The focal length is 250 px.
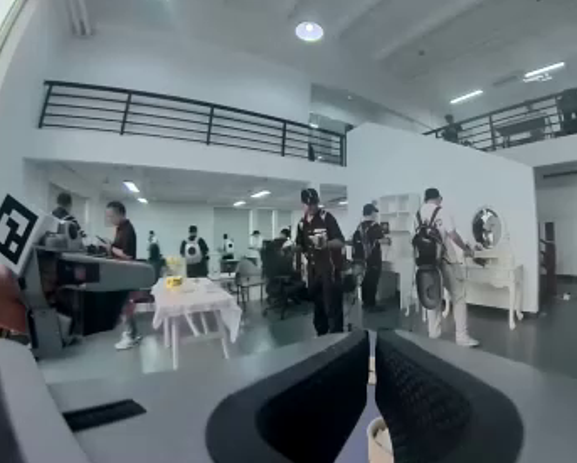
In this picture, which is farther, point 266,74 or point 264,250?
point 266,74

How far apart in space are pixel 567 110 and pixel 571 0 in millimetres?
2411

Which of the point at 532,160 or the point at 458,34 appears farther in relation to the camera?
the point at 458,34

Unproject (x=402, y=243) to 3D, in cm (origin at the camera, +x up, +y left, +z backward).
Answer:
(-22.9, -184.3, -386.5)

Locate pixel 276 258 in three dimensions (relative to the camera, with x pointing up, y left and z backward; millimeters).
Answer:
(-414, 186, -4044)

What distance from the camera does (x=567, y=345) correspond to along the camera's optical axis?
1417 millimetres

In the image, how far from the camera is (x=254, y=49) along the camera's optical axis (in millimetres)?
4721

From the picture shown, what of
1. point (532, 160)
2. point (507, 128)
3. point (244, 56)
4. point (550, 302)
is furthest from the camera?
point (244, 56)

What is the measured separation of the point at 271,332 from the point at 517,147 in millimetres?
5059

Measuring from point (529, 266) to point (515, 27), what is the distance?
5296 mm

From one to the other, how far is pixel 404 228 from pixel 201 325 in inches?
128.22

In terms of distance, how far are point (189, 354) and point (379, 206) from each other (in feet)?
11.794

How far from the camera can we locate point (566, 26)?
2082 mm

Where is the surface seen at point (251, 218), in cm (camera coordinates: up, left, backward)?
(38.8, 109.9, -777.5)

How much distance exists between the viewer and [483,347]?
1.979 m

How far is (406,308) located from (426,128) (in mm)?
5760

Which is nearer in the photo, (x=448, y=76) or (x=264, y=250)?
(x=264, y=250)

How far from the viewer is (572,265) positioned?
9.586 feet

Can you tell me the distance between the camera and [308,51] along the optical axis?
5.058 meters

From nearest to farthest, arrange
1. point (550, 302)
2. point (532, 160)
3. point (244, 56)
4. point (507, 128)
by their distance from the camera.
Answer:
point (550, 302) → point (532, 160) → point (507, 128) → point (244, 56)

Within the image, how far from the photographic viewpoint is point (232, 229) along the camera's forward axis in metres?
7.605

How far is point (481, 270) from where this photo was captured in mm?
2536

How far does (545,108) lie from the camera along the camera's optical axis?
263.9cm
